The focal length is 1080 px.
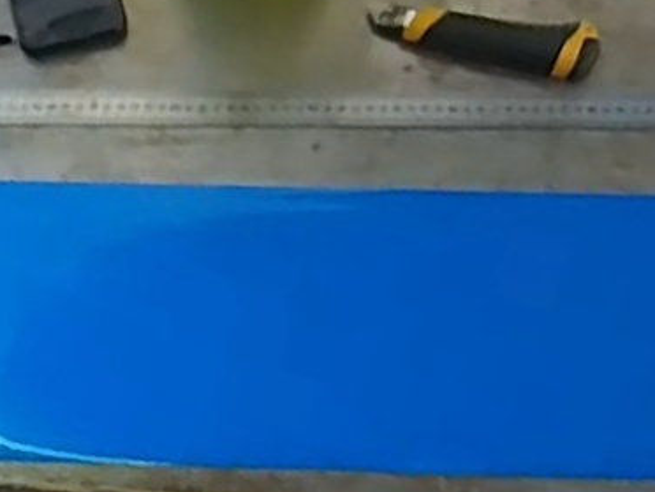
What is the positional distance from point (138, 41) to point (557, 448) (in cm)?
43.9

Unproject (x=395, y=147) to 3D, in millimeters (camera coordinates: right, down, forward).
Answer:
(46, -69, 786)

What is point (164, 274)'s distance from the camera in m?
0.810

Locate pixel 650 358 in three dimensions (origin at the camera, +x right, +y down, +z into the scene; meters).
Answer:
(0.232, 0.084, 0.826)

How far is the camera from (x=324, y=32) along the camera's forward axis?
0.823 meters

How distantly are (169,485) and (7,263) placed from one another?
0.698 ft

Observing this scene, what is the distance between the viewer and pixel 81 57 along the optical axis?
0.790 metres

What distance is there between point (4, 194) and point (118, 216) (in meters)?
0.084

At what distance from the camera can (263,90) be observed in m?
0.806

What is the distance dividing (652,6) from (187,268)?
0.391 metres

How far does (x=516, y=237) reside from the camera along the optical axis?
80.0cm

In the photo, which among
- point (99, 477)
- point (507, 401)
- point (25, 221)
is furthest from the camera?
point (507, 401)

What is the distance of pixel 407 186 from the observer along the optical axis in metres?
0.784

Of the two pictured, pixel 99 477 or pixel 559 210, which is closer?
pixel 99 477

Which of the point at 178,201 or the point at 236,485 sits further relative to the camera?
the point at 178,201

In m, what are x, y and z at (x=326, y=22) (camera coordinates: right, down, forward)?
(-0.003, -0.165, 0.827)

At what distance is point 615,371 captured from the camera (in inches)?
32.71

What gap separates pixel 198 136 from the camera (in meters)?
0.774

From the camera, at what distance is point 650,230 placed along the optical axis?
80.0 centimetres

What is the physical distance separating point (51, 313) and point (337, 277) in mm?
217

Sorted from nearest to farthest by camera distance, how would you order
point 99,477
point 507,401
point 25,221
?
point 99,477
point 25,221
point 507,401

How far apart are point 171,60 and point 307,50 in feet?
0.330
